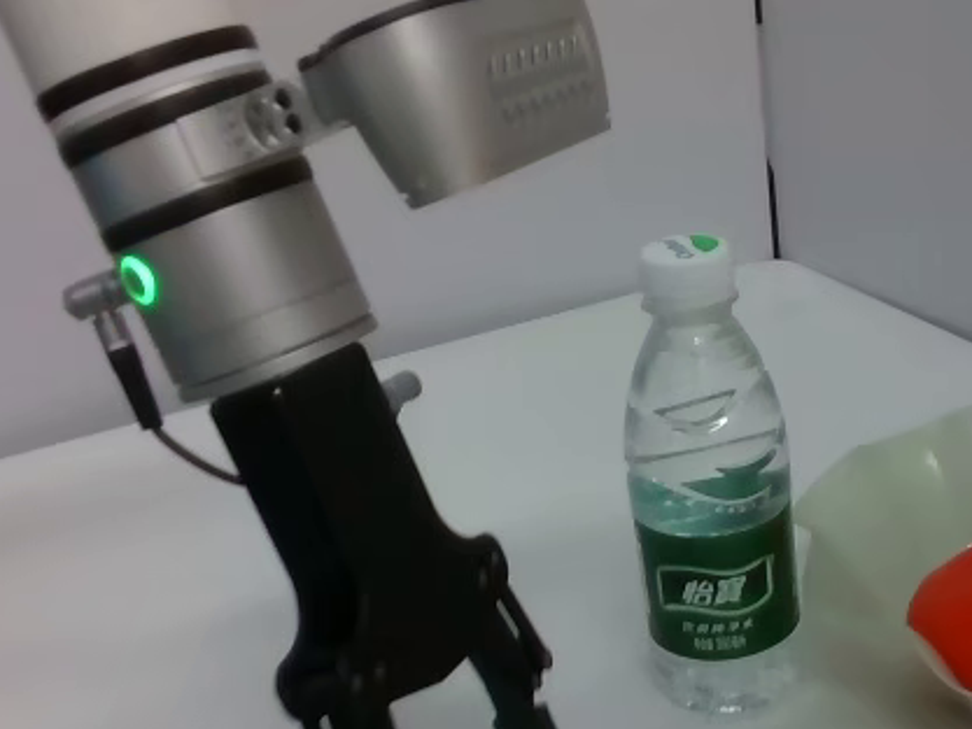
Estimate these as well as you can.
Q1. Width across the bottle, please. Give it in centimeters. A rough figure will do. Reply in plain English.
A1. The bottle has a width of 6cm.

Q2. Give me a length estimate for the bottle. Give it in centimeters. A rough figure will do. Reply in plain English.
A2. In the real world, the longest dimension of the bottle is about 18cm.

